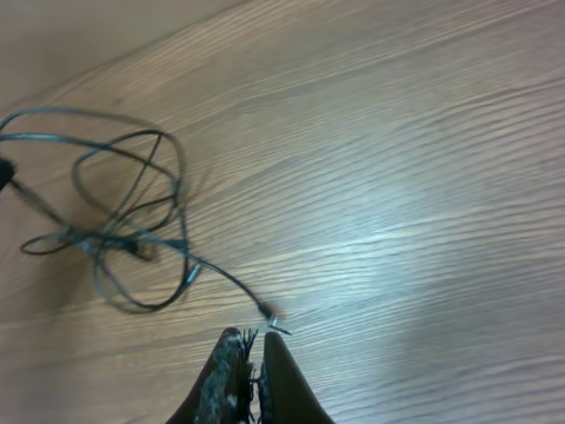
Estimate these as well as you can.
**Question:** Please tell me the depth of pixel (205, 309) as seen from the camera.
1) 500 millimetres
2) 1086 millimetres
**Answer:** 1

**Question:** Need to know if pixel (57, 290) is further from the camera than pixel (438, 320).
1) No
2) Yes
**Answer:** 2

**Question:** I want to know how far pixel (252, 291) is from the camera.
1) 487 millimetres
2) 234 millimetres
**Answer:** 1

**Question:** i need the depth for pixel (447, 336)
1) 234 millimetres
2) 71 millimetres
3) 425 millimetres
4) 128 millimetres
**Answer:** 3

